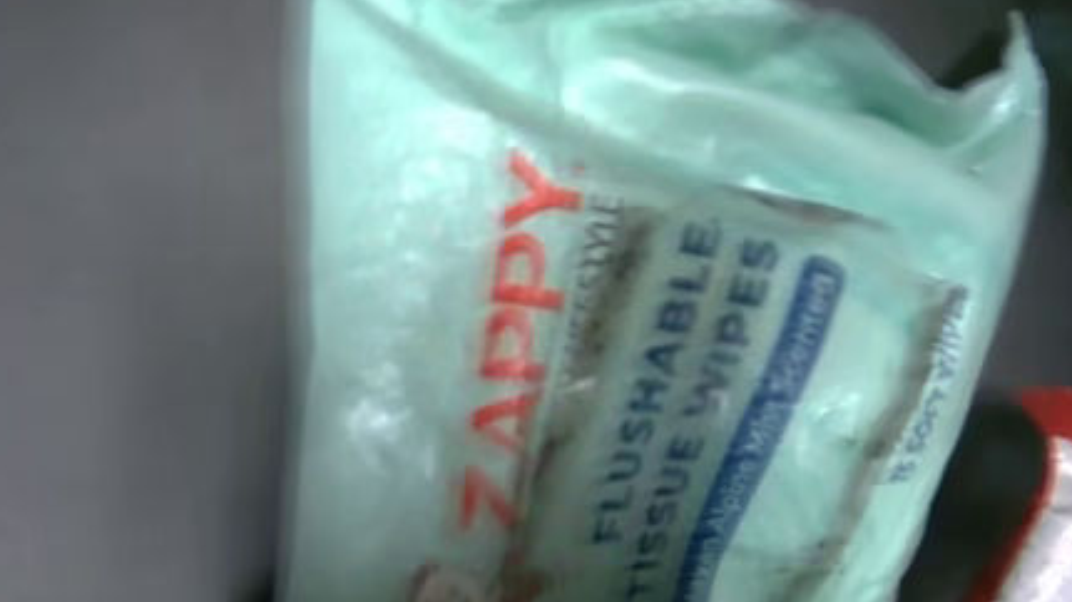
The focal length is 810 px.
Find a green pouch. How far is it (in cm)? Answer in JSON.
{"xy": [667, 212], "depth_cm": 8.1}
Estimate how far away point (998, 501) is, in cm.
10.0
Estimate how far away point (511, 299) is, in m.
0.084
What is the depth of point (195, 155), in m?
0.084
